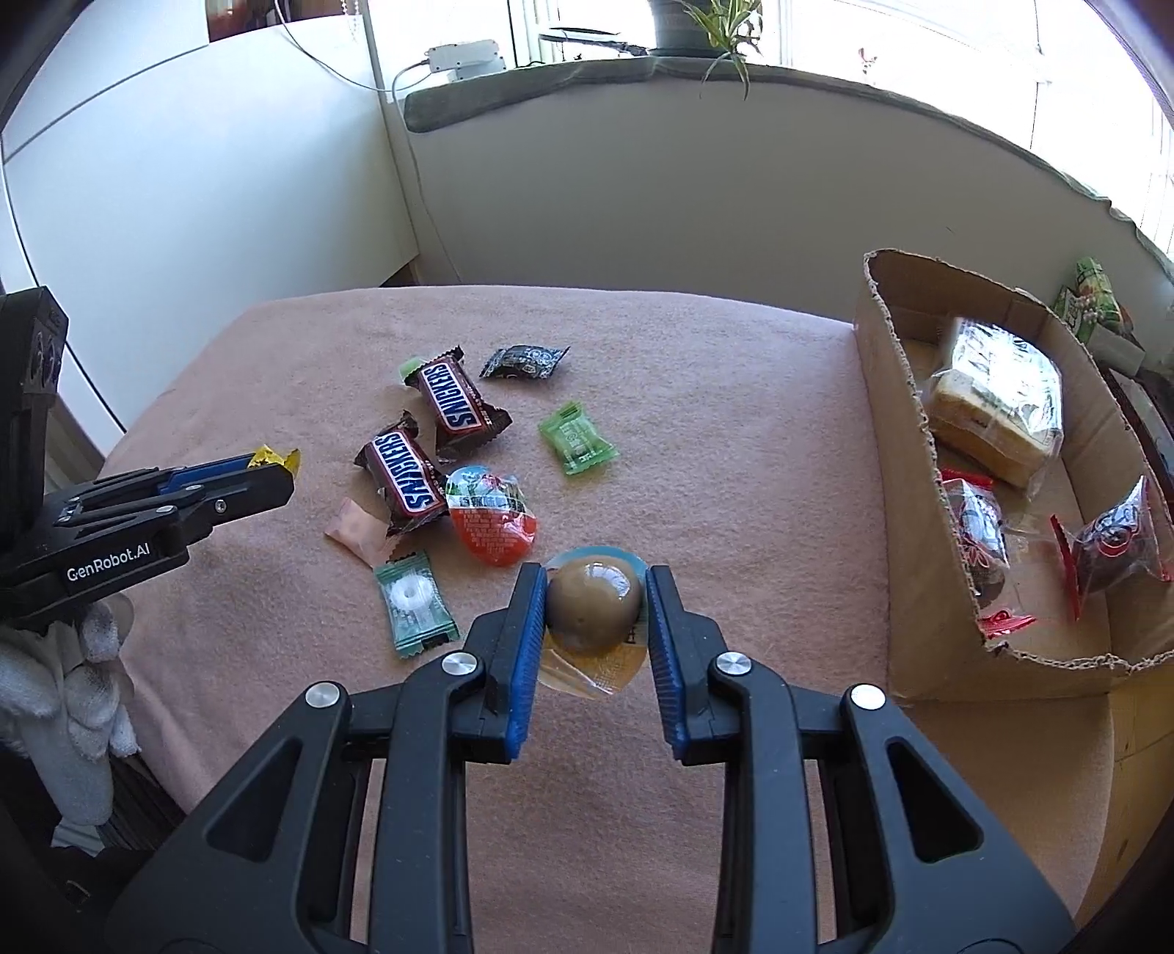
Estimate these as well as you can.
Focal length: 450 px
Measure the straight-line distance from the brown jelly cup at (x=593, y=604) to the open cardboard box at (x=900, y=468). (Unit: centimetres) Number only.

13.4

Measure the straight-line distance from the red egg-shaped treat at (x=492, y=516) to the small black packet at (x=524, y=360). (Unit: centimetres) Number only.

11.1

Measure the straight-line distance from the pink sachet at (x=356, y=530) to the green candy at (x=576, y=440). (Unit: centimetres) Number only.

11.5

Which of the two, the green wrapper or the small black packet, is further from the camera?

small black packet

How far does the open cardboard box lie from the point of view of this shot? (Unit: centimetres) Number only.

15.0

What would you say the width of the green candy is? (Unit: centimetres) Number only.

2.3

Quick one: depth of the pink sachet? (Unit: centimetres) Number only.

19.4

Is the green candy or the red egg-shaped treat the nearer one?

red egg-shaped treat

